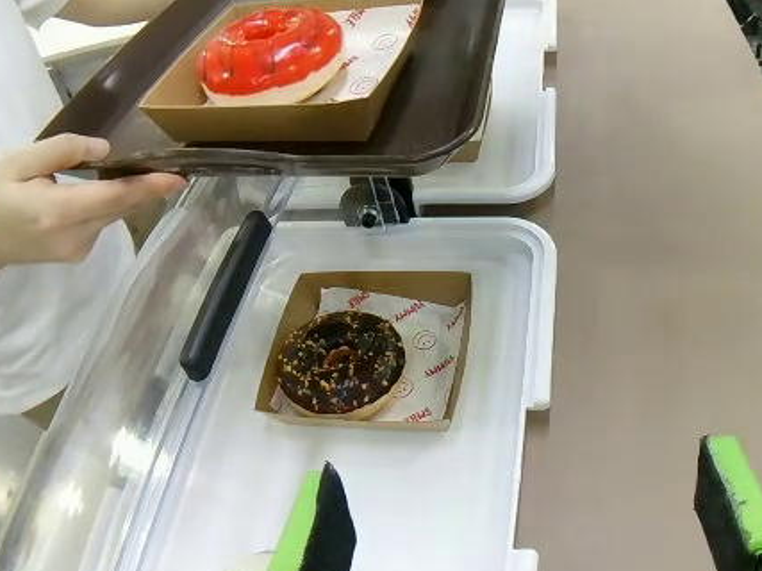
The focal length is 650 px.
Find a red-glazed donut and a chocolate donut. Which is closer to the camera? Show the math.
Red-glazed donut: at (275, 56), depth ≈ 34.1 cm
Chocolate donut: at (339, 363), depth ≈ 44.9 cm
Compare the depths: 34.1 < 44.9
Closer: red-glazed donut
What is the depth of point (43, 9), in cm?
55.2
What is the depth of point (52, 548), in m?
0.24
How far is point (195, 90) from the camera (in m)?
0.38
